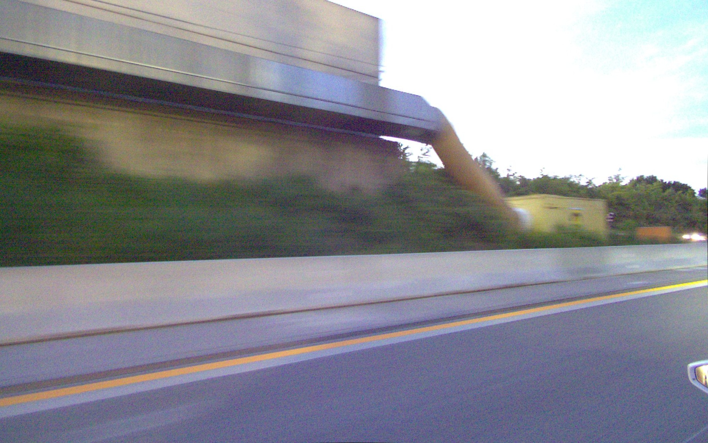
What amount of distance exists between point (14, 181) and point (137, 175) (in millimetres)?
2511

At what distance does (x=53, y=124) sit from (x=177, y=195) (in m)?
4.44

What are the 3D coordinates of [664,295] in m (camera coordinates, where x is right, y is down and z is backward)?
(6.73, 1.50, -7.94)

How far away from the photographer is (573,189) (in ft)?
239

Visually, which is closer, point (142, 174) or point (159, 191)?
point (159, 191)

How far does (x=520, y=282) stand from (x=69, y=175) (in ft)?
34.3

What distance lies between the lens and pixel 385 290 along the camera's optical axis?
6.61m

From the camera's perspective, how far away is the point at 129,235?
699 centimetres

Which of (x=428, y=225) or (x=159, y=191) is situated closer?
(x=159, y=191)

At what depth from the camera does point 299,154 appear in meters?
12.5

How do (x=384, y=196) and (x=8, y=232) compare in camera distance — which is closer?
(x=8, y=232)

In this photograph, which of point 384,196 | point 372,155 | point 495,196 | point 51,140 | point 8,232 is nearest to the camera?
point 8,232

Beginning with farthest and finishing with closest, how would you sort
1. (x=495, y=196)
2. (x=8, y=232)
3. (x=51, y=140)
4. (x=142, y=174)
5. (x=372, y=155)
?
1. (x=495, y=196)
2. (x=372, y=155)
3. (x=142, y=174)
4. (x=51, y=140)
5. (x=8, y=232)

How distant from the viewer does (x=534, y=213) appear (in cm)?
1829

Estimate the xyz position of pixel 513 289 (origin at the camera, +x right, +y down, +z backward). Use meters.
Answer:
(3.42, 1.37, -7.94)

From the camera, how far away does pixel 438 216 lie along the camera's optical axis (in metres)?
11.7

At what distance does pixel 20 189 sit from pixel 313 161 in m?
7.80

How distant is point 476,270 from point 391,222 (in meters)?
2.92

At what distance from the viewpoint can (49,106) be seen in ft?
30.4

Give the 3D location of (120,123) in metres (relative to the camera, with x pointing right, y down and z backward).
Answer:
(-6.47, -2.66, -9.95)

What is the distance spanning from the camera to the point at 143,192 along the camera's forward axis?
854 centimetres

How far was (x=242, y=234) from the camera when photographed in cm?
821

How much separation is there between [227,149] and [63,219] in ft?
16.9
